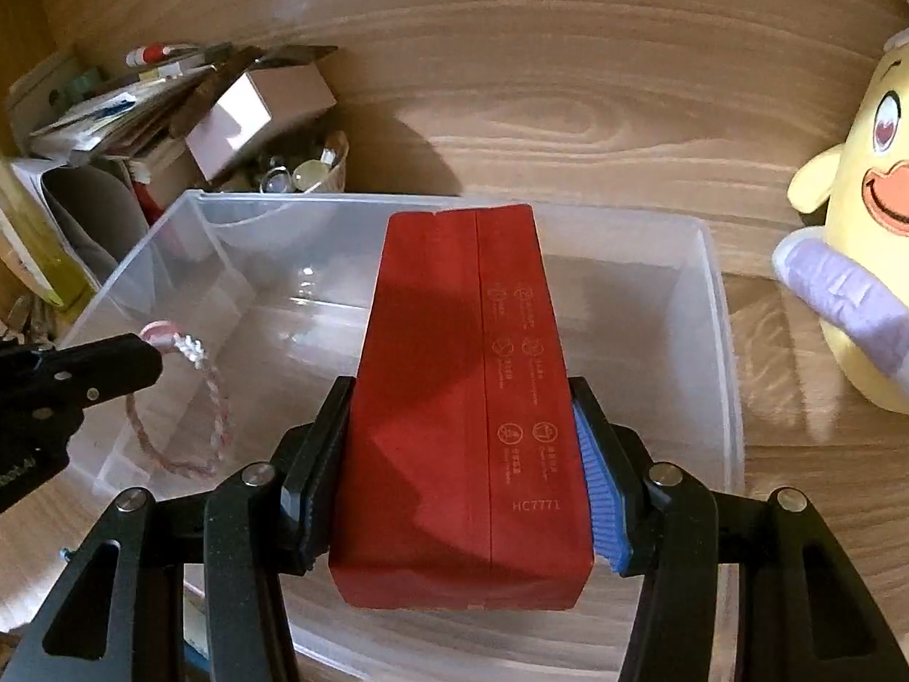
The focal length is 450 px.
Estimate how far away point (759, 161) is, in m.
0.220
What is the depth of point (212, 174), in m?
0.245
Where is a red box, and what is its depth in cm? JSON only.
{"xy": [463, 505], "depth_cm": 8.1}
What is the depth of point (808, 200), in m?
0.198
